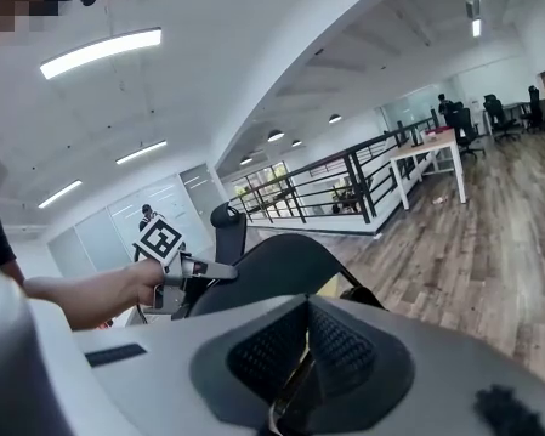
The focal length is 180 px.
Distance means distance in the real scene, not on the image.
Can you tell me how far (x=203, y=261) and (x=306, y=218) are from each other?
9.804 ft

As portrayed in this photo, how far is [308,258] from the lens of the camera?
0.468 metres

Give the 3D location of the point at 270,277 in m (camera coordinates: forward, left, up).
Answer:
(0.412, 0.008, -0.135)

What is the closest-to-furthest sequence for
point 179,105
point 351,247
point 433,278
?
point 433,278 → point 351,247 → point 179,105

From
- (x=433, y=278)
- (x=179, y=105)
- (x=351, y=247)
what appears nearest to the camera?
(x=433, y=278)

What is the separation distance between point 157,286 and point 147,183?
5.428 meters

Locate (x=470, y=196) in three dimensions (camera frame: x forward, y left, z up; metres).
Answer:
(1.325, -2.238, 0.220)

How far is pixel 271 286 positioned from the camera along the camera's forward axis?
0.405m

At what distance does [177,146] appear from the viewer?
488.7cm

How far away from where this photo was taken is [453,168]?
82.64 inches

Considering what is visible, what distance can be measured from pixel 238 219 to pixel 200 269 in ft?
3.234

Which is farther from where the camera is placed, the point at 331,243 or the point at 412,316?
the point at 331,243

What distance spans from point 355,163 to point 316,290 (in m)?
1.806

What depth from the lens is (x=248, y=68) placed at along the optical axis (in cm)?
225.3

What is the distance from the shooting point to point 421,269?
1.052 m

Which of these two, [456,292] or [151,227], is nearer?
[151,227]

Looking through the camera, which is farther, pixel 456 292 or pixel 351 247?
pixel 351 247

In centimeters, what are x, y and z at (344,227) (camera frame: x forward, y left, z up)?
(222.6, -91.7, -13.5)

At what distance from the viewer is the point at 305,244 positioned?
47.7cm

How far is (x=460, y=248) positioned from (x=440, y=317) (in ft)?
2.201

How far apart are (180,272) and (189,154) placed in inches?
219.90

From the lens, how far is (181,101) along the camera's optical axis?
3.850m

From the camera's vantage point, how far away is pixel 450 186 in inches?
68.90
